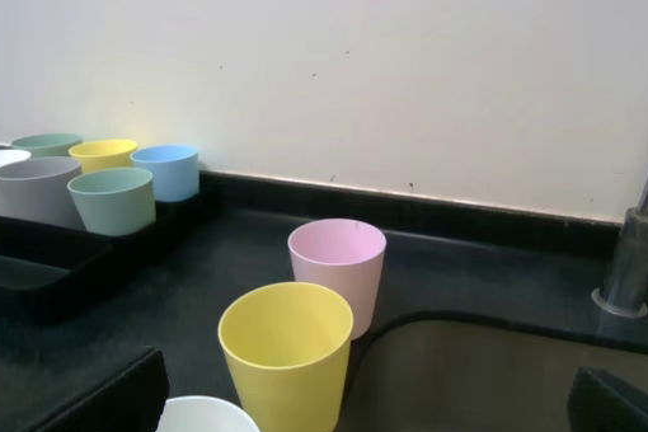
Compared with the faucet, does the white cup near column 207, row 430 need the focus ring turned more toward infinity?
no
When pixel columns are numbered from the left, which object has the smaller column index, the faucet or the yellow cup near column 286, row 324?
the yellow cup
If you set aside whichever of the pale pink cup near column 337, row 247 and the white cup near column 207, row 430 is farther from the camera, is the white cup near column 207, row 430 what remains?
yes
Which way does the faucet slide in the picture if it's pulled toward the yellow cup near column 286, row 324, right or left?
left
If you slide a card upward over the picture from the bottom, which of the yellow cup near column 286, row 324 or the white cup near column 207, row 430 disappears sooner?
the white cup
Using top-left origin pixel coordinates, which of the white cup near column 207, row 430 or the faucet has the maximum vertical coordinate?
the white cup
